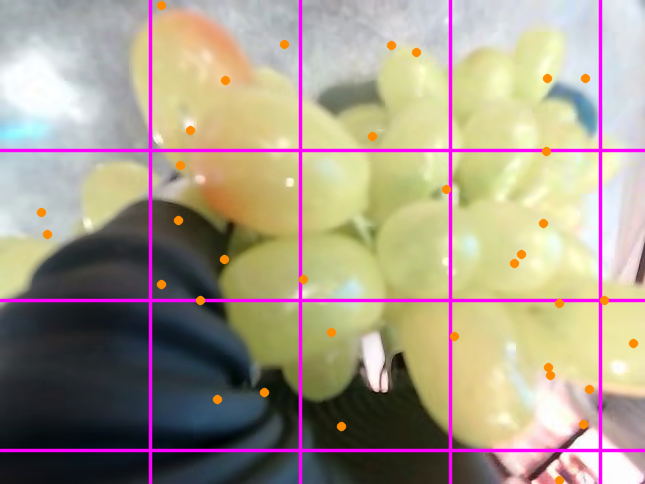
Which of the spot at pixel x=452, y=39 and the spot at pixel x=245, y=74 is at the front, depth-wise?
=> The spot at pixel x=245, y=74.
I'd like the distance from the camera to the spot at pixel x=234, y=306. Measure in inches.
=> 3 in.
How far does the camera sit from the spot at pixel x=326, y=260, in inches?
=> 3 in.
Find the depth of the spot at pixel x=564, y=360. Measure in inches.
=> 3 in.
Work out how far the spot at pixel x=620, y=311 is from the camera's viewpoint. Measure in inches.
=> 3 in.
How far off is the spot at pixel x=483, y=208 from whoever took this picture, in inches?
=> 3 in.
